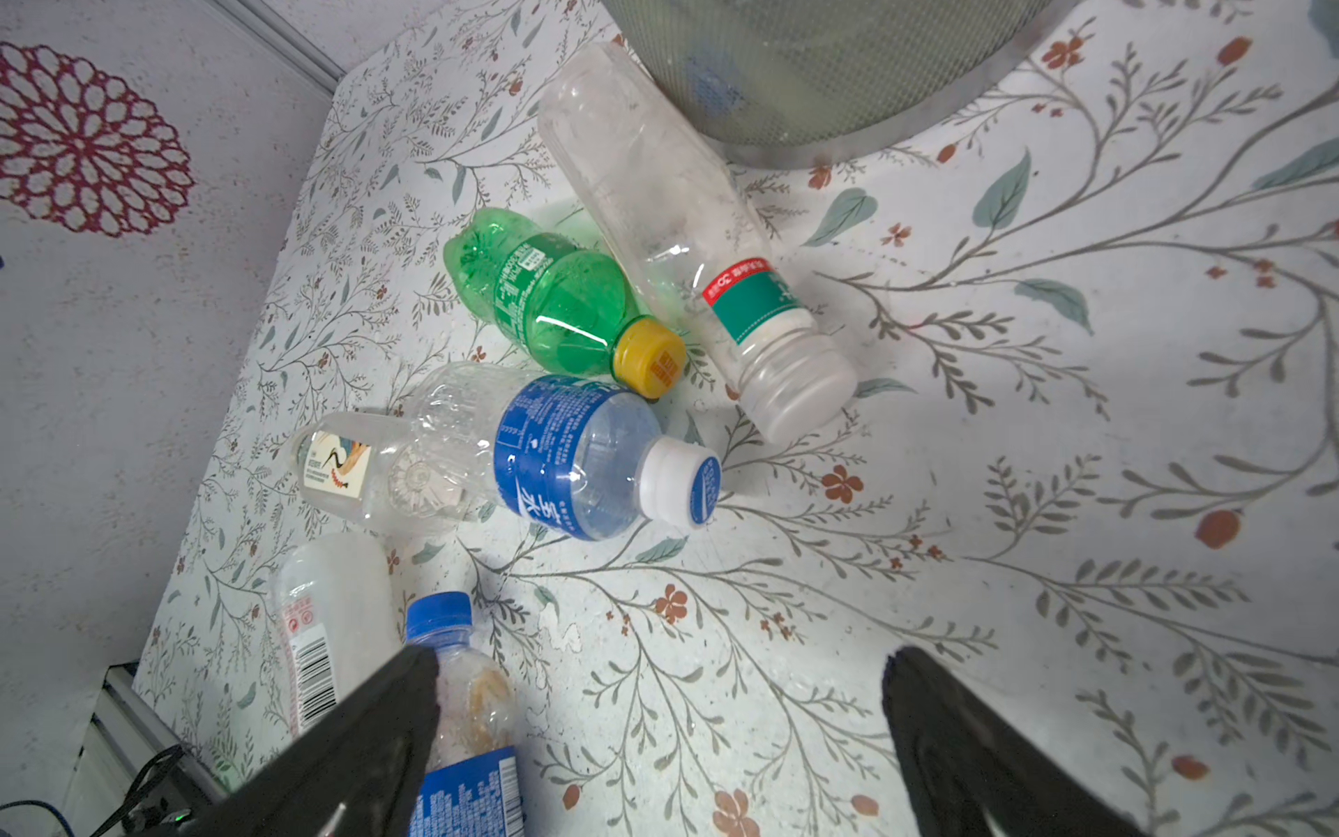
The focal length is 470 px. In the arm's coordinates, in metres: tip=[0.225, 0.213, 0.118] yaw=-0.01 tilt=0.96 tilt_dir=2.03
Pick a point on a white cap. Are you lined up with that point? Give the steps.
White cap: pixel (681, 469)
Spot straight below the gripper: (807, 633)
Gap right in the image ≈ -0.028 m
Gap up in the image ≈ 0.054 m
Image right, in the arm's axes = (cos(yaw), sin(yaw)) = (cos(-0.01), sin(-0.01)) = (1.000, -0.010)
Image up, in the arm's axes = (-sin(yaw), cos(yaw)) = (0.010, 1.000)
Move = gap right × image right + gap up × image up = -0.028 × (1.000, -0.010) + 0.054 × (0.010, 1.000) = (-0.027, 0.054) m
Goal = tip + move = (0.225, 0.213) + (-0.027, 0.054) = (0.198, 0.267) m
Length of the move = √((-0.027)² + 0.054²) = 0.060 m
Lined up (within 0.02 m)? 0.060 ≥ 0.02, so no
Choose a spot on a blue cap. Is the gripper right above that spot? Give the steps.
Blue cap: pixel (439, 612)
Spot straight below the gripper: (807, 633)
Gap right in the image ≈ -0.169 m
Gap up in the image ≈ 0.005 m
Image right, in the arm's axes = (cos(yaw), sin(yaw)) = (cos(-0.01), sin(-0.01)) = (1.000, -0.010)
Image up, in the arm's axes = (-sin(yaw), cos(yaw)) = (0.010, 1.000)
Move = gap right × image right + gap up × image up = -0.169 × (1.000, -0.010) + 0.005 × (0.010, 1.000) = (-0.169, 0.007) m
Goal = tip + move = (0.225, 0.213) + (-0.169, 0.007) = (0.056, 0.220) m
Length of the move = √((-0.169)² + 0.007²) = 0.169 m
Lined up (within 0.02 m)? 0.169 ≥ 0.02, so no
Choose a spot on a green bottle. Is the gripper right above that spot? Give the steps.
Green bottle: pixel (537, 286)
Spot straight below the gripper: (807, 633)
Gap right in the image ≈ -0.089 m
Gap up in the image ≈ 0.137 m
Image right, in the arm's axes = (cos(yaw), sin(yaw)) = (cos(-0.01), sin(-0.01)) = (1.000, -0.010)
Image up, in the arm's axes = (-sin(yaw), cos(yaw)) = (0.010, 1.000)
Move = gap right × image right + gap up × image up = -0.089 × (1.000, -0.010) + 0.137 × (0.010, 1.000) = (-0.088, 0.138) m
Goal = tip + move = (0.225, 0.213) + (-0.088, 0.138) = (0.137, 0.351) m
Length of the move = √((-0.088)² + 0.138²) = 0.164 m
Lined up (within 0.02 m)? 0.164 ≥ 0.02, so no
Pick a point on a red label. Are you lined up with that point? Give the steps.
Red label: pixel (750, 266)
Spot straight below the gripper: (807, 633)
Gap right in the image ≈ 0.006 m (measured in the arm's xy plane; from this camera angle, the point appears left of the landing spot)
Gap up in the image ≈ 0.123 m
Image right, in the arm's axes = (cos(yaw), sin(yaw)) = (cos(-0.01), sin(-0.01)) = (1.000, -0.010)
Image up, in the arm's axes = (-sin(yaw), cos(yaw)) = (0.010, 1.000)
Move = gap right × image right + gap up × image up = 0.006 × (1.000, -0.010) + 0.123 × (0.010, 1.000) = (0.007, 0.123) m
Goal = tip + move = (0.225, 0.213) + (0.007, 0.123) = (0.232, 0.336) m
Length of the move = √(0.007² + 0.123²) = 0.123 m
Lined up (within 0.02 m)? 0.123 ≥ 0.02, so no
